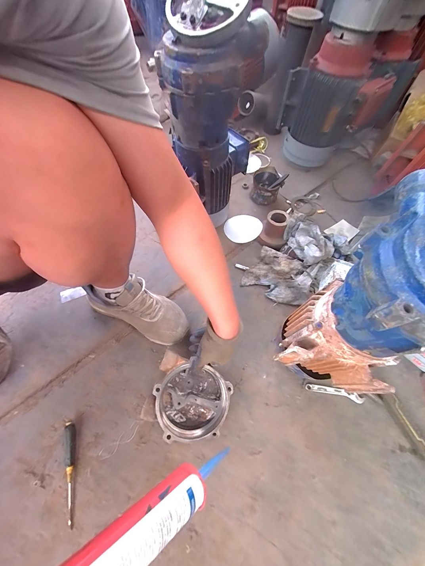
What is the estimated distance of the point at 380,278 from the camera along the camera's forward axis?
0.815 ft

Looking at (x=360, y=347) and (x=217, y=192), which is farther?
(x=217, y=192)

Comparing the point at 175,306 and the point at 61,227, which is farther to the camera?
the point at 175,306

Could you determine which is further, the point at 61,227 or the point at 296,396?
the point at 296,396

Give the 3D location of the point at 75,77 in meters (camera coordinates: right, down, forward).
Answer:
(-0.103, -0.155, 0.168)

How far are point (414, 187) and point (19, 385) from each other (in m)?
0.858

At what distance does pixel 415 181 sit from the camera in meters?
0.254

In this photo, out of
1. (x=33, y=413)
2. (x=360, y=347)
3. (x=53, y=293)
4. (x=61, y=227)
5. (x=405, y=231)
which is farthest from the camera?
(x=53, y=293)

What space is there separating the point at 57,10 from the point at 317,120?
87.4 centimetres

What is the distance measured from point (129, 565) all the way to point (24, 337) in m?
0.600

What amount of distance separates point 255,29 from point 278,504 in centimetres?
95.1

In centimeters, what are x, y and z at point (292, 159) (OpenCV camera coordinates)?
(32.1, -49.8, 89.5)

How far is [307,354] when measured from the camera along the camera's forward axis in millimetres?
398

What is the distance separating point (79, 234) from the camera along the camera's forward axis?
0.718 feet

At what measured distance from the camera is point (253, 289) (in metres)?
0.688

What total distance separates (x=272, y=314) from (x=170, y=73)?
0.607m

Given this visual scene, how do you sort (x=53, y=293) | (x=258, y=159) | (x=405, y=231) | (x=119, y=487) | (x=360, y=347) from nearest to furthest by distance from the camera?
(x=405, y=231) < (x=360, y=347) < (x=119, y=487) < (x=53, y=293) < (x=258, y=159)

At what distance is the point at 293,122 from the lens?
32.72 inches

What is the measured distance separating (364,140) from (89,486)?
4.380ft

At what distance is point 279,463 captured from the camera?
0.510m

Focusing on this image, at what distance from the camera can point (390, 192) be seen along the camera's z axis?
2.263 feet

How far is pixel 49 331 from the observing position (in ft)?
2.008

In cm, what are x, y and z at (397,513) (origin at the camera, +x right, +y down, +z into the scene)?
(40.1, 50.0, 48.3)
